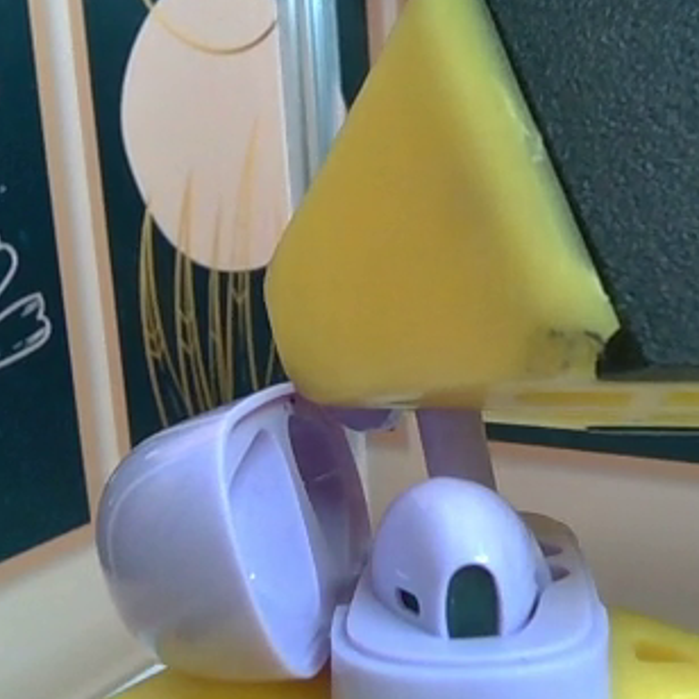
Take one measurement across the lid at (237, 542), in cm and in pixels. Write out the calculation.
Physical size: about 2.1 cm
Opposite edges: (196, 418), (283, 678)
Apparent size = sqrt((283 - 196)^2 + (678 - 418)^2) = 274 px
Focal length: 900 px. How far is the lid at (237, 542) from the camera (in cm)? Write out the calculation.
Distance from the camera = focal length * physical size / apparent size = 900 * 2.1 / 274 = 6.9 cm
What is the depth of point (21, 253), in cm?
59.5
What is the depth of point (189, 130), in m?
0.725
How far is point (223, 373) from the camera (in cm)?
76.9
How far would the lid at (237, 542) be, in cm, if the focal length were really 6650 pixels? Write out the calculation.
Distance from the camera = focal length * physical size / apparent size = 6650 * 2.1 / 274 = 51.0 cm
